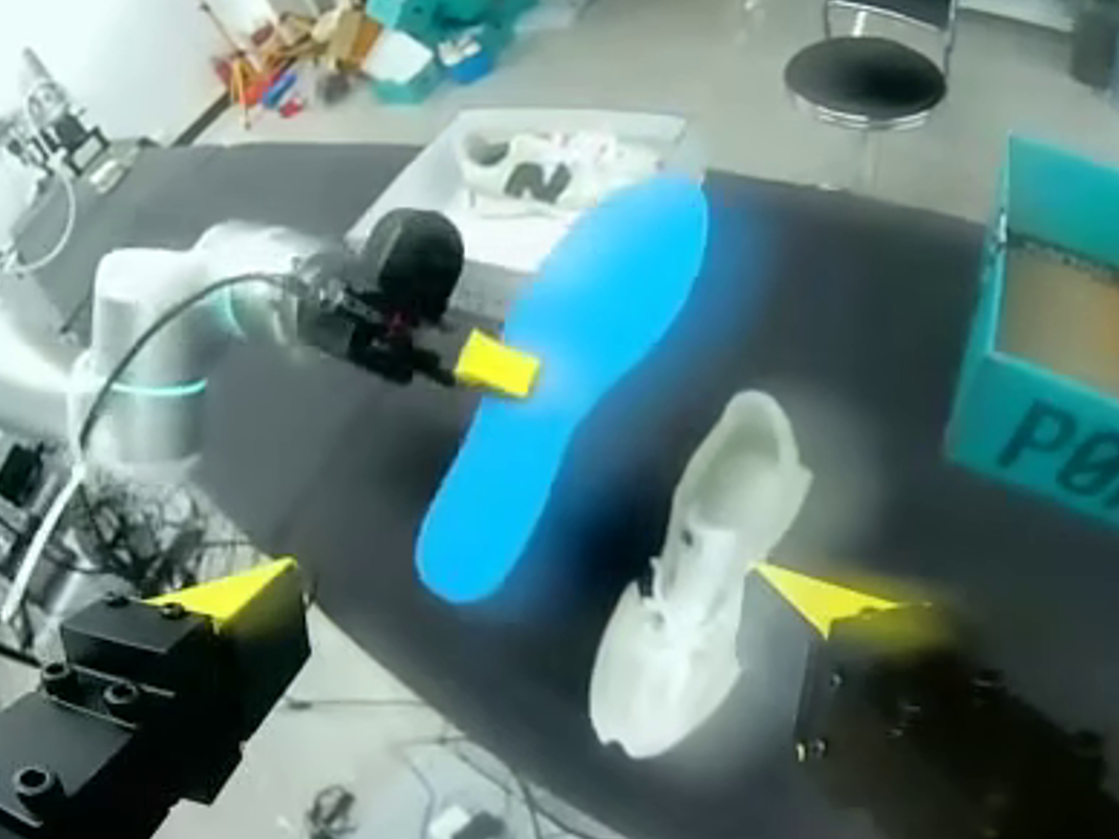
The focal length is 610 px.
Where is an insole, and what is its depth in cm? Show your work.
Position in the image: (618, 275)
Edges: (421, 580), (681, 178)
Size in the image = sqrt((681 - 421)^2 + (580 - 178)^2) = 479 px
True size: about 26.3 cm
Depth = focal length * true size / size in the image = 610 * 26.3 / 479 = 33.5 cm
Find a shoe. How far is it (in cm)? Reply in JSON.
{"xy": [661, 678], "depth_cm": 37.5}
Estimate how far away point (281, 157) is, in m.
1.302
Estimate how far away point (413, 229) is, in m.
0.378
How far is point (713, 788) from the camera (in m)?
0.365
